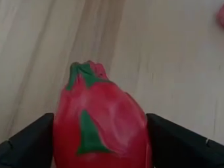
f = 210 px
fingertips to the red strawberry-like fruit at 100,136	0.029 m
